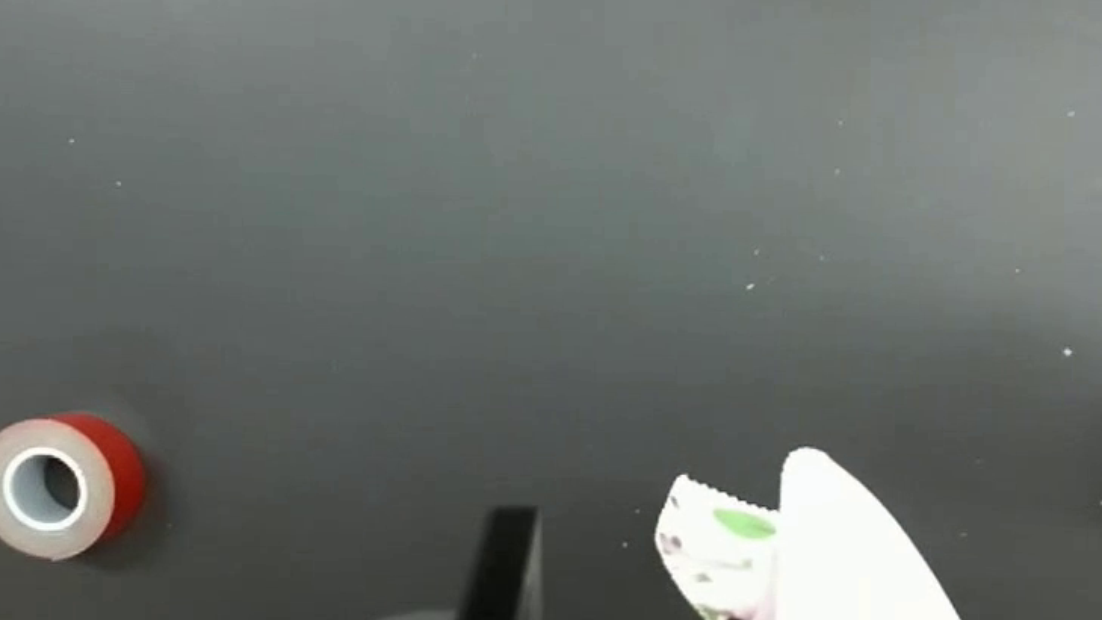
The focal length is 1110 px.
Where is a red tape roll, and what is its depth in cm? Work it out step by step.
Pixel: (61, 468)
Opposite edges: (28, 420), (91, 546)
Size in the image = sqrt((91 - 28)^2 + (546 - 420)^2) = 141 px
Physical size ≈ 5.1 cm
Depth = focal length * physical size / size in the image = 1110 * 5.1 / 141 = 40.1 cm
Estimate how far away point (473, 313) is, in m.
0.420
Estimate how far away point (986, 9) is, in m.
0.400
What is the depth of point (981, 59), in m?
0.402
